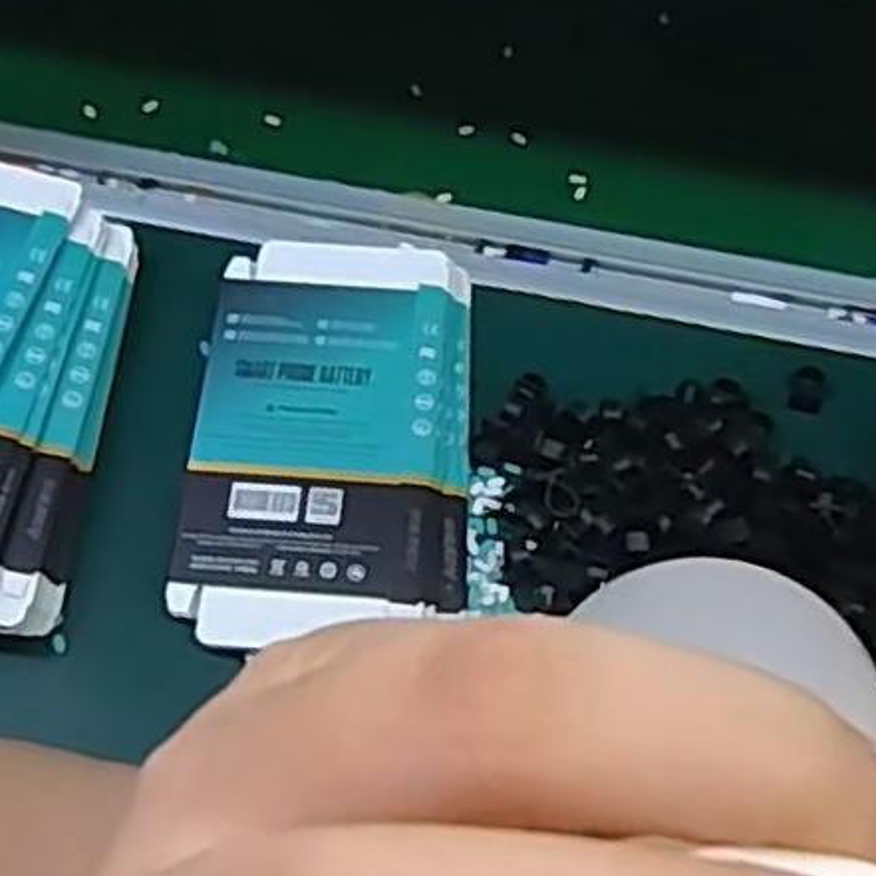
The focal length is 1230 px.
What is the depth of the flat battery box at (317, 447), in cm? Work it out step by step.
Edges: (296, 241), (296, 638)
True span ≈ 14.8 cm
Span in pixels = 638 - 241 = 397 px
Depth = focal length * true span / span in pixels = 1230 * 14.8 / 397 = 45.9 cm
